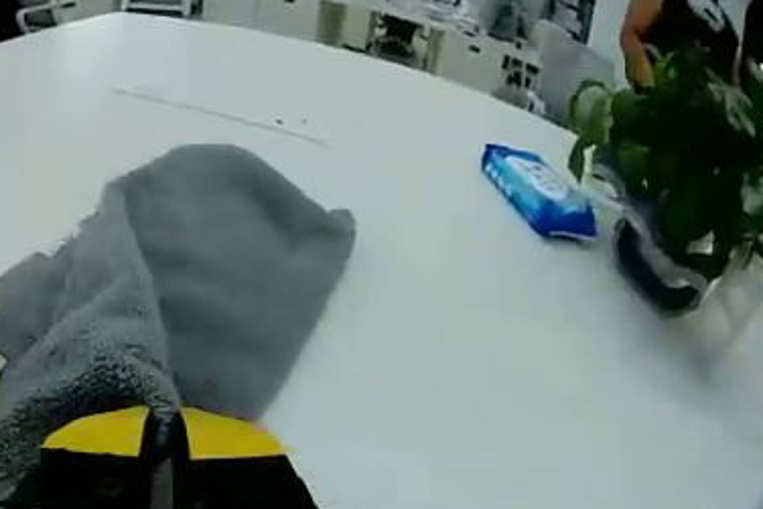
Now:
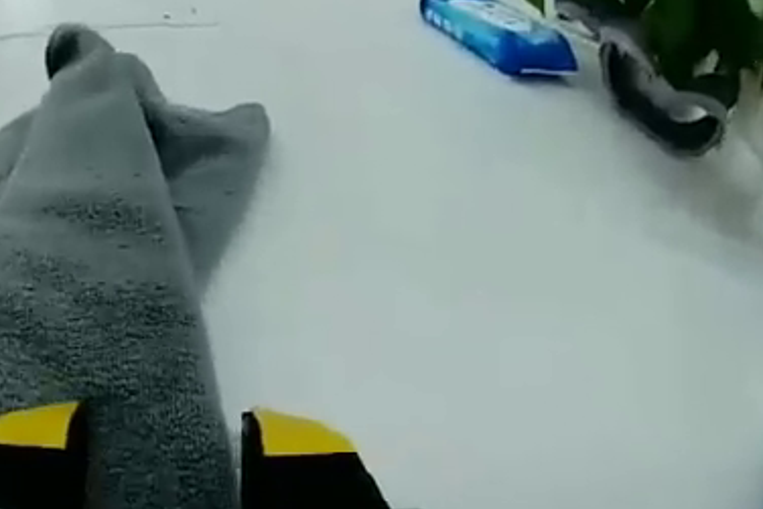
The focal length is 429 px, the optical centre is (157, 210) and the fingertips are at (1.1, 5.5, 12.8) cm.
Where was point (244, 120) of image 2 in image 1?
[337, 223]
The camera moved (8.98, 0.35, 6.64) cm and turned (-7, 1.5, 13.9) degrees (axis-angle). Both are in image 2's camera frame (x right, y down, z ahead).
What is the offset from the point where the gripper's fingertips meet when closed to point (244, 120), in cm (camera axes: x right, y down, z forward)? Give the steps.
Same point in image 1: (337, 223)
Lens distortion: too large to triangulate
Depth ~ 23.2 cm
Right of the camera ~ 4.8 cm
Down from the camera ~ -5.0 cm
Offset = (right, down, depth) - fingertips = (4.8, -5.0, 23.2) - (1.1, 5.5, 12.8) = (3.7, -10.5, 10.4) cm
If I closed now, would that point be between the fingertips? no
